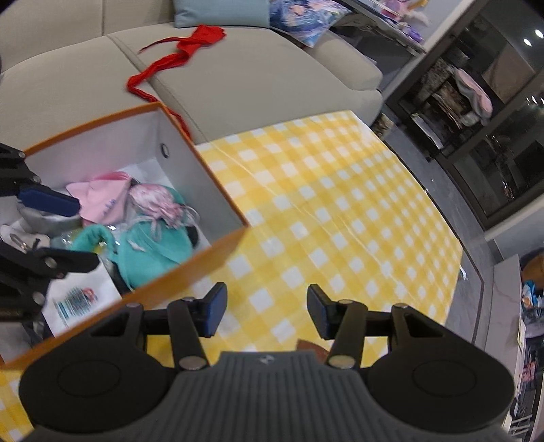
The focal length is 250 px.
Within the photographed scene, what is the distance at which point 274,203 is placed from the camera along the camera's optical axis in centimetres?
42.2

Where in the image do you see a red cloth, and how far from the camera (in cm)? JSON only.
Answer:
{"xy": [184, 51], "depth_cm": 48.0}

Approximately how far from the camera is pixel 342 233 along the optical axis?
0.46 meters

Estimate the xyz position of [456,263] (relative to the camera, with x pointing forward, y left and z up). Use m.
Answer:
(0.603, -0.559, -0.101)

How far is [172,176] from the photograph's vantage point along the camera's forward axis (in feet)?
1.14

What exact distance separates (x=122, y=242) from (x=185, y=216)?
87 mm

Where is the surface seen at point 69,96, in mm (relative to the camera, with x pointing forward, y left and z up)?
(345, 408, 273)

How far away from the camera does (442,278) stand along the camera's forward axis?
54.0 cm

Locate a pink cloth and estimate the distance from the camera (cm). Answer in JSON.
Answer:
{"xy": [102, 197], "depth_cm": 27.6}

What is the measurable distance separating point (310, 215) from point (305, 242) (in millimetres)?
56

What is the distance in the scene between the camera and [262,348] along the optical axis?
309 millimetres

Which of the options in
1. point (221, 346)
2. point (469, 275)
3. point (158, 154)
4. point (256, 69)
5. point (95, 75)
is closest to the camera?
point (221, 346)

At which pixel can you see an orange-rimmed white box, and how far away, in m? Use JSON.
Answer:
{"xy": [88, 128], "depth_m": 0.231}

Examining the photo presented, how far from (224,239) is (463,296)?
1700mm

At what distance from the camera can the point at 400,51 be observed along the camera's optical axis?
5.153 feet

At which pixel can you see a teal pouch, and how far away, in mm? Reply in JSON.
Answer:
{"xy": [153, 248], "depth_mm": 277}

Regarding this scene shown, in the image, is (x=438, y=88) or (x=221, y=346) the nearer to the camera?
(x=221, y=346)

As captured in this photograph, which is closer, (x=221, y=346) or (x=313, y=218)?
(x=221, y=346)

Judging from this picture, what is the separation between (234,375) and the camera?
0.167ft

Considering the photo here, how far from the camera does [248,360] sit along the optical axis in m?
0.06

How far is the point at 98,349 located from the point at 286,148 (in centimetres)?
49.5

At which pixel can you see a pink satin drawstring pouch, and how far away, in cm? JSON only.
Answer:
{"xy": [156, 202], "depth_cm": 28.1}
